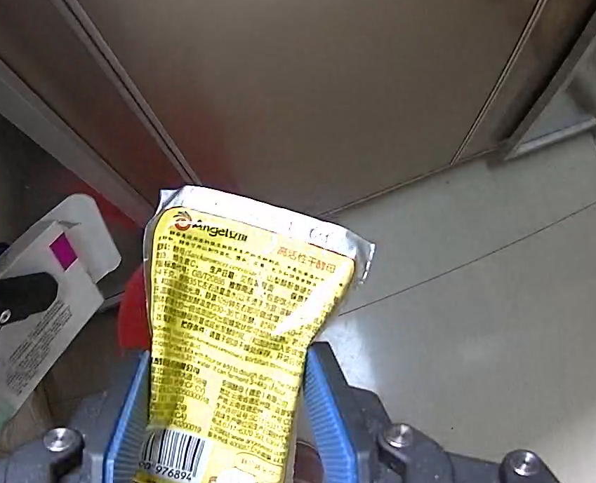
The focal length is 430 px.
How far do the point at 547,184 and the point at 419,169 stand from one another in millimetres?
300

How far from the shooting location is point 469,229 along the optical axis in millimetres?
679

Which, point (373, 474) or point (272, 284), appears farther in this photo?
point (272, 284)

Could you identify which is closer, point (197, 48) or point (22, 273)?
point (22, 273)

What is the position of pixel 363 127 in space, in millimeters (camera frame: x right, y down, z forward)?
(70, -117, 431)

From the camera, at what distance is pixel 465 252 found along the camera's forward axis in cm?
66.8

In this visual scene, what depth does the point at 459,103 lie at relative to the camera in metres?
0.455

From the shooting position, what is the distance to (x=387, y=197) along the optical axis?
0.696 meters

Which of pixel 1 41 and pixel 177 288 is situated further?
pixel 1 41

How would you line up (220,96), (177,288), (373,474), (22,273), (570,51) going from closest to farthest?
(373,474) < (177,288) < (22,273) < (220,96) < (570,51)

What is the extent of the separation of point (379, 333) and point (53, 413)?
55.8cm

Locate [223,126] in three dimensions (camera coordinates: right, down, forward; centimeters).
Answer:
(-5.8, -9.2, 32.8)

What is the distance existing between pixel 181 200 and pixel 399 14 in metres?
0.253

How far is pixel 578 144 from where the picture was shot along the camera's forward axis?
0.722 m

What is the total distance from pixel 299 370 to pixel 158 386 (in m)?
0.035

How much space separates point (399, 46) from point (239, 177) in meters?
0.201

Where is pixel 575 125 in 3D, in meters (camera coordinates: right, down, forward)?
(0.525, -0.210, 0.654)

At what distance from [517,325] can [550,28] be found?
1.513 ft

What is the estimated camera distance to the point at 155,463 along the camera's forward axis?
0.092 metres

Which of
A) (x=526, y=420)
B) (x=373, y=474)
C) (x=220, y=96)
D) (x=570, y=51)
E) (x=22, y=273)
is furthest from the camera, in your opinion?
(x=526, y=420)

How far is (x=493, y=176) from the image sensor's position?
703 mm

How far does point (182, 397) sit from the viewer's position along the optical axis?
0.322 feet

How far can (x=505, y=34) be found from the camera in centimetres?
34.5
